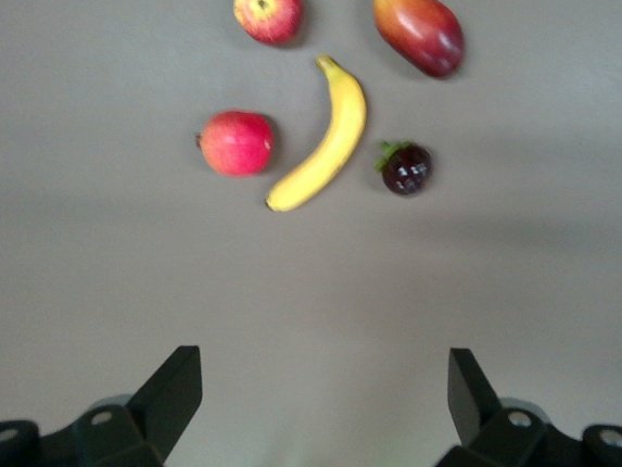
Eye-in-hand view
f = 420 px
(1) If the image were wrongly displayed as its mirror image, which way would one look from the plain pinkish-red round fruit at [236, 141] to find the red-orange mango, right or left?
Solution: left
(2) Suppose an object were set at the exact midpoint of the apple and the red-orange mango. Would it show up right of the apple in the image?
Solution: yes
